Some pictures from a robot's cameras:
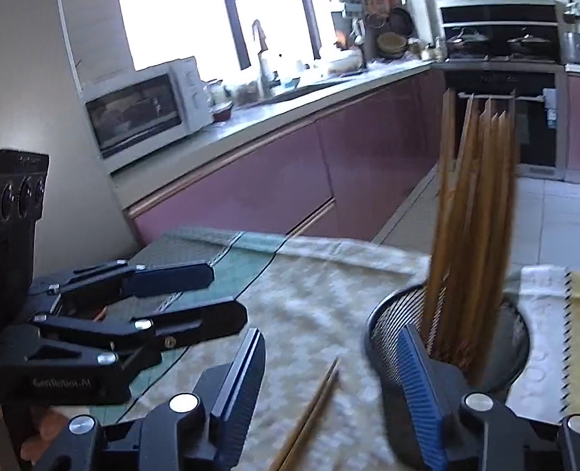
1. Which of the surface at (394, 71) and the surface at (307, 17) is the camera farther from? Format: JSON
{"answer": "surface at (307, 17)"}
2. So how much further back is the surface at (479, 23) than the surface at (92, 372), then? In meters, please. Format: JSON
{"answer_m": 1.78}
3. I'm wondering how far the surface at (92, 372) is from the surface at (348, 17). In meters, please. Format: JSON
{"answer_m": 2.56}
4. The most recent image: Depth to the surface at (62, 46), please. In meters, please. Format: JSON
{"answer_m": 0.45}
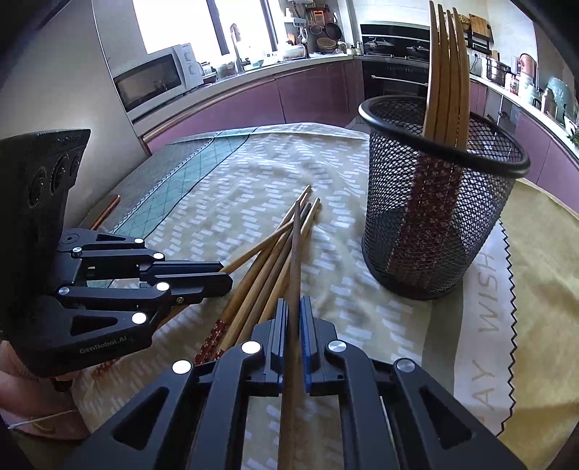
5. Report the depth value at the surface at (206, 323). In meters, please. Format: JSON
{"answer_m": 0.14}
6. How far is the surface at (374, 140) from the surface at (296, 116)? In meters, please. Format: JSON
{"answer_m": 1.26}
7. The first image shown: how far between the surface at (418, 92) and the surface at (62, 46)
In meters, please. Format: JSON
{"answer_m": 2.00}
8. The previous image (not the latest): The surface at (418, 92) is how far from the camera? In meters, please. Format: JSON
{"answer_m": 1.97}
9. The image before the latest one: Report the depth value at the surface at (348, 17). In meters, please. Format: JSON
{"answer_m": 2.09}
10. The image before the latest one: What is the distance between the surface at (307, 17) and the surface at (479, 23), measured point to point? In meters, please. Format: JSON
{"answer_m": 1.21}
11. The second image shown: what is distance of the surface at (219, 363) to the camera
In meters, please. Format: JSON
{"answer_m": 0.07}
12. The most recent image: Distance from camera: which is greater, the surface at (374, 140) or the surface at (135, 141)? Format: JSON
{"answer": "surface at (135, 141)"}
